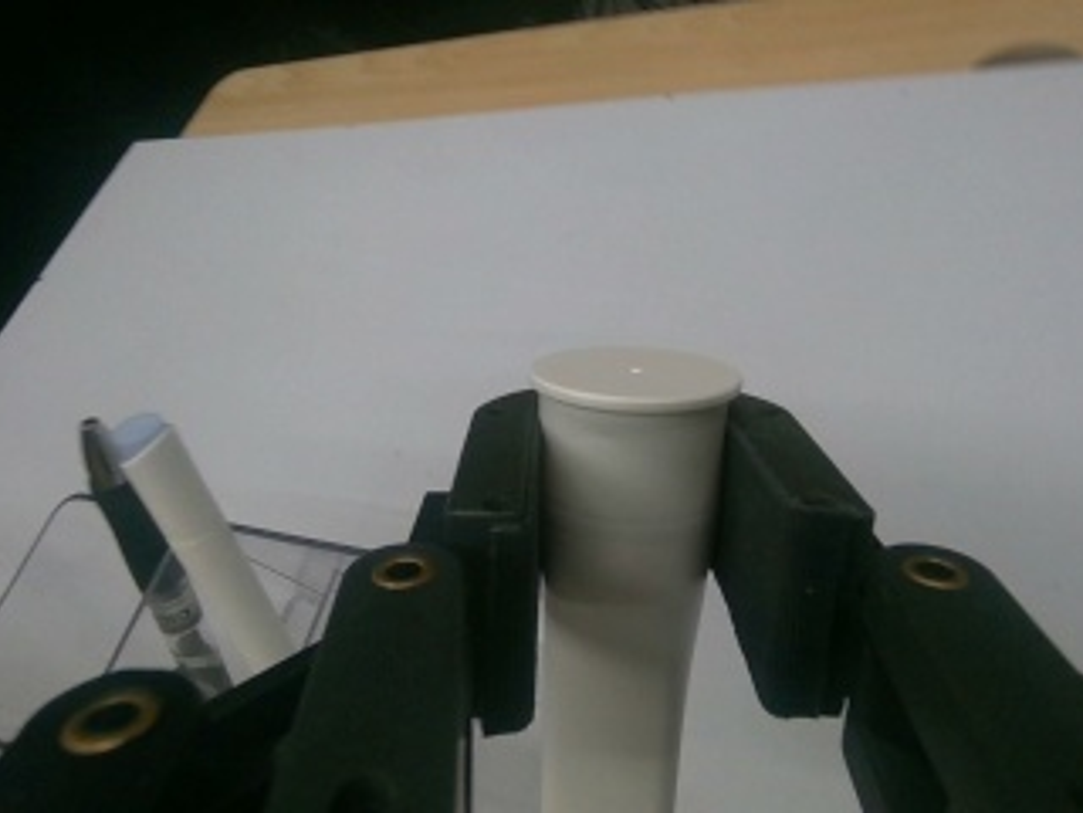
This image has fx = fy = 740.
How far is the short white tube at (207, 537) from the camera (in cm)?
16.6
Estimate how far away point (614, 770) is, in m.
0.095
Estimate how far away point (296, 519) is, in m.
0.306
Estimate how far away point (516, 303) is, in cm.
32.5
